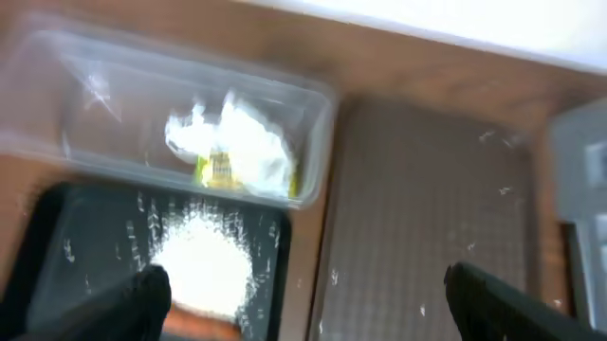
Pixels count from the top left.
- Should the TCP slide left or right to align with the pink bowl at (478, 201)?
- No pink bowl in this image
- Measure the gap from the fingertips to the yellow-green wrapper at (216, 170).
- 29 cm
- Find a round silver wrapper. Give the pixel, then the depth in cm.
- Not visible
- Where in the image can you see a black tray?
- (57, 247)
